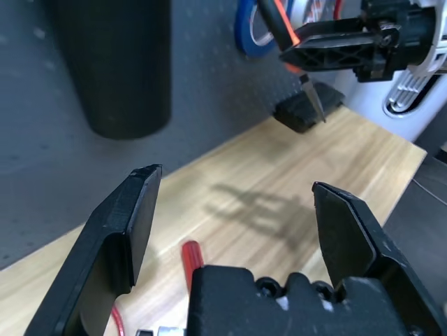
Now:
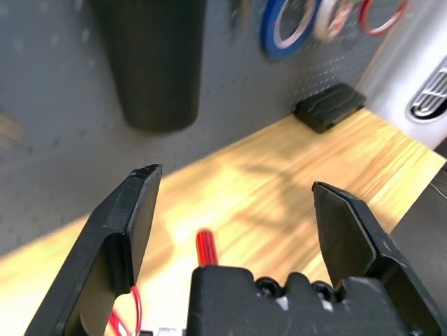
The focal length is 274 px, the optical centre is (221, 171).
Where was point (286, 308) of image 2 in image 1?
on the gripper
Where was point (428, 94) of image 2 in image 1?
[402, 90]
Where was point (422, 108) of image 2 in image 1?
[398, 103]
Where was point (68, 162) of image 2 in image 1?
[31, 178]
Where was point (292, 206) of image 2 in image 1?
[281, 209]
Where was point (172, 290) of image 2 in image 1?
[157, 311]
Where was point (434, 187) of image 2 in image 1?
[416, 182]
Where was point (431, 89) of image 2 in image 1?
[405, 85]
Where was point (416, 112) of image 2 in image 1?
[393, 108]
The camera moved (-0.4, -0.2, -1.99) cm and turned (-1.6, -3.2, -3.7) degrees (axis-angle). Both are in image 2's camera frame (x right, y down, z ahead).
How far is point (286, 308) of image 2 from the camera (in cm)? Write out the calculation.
Match in image 1: it moves with the camera, so can't triangulate
Depth by eye ~ 5.7 cm
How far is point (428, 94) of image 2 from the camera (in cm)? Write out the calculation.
Match in image 1: (402, 90)
Lens distortion: too large to triangulate
Depth by eye ~ 83.8 cm
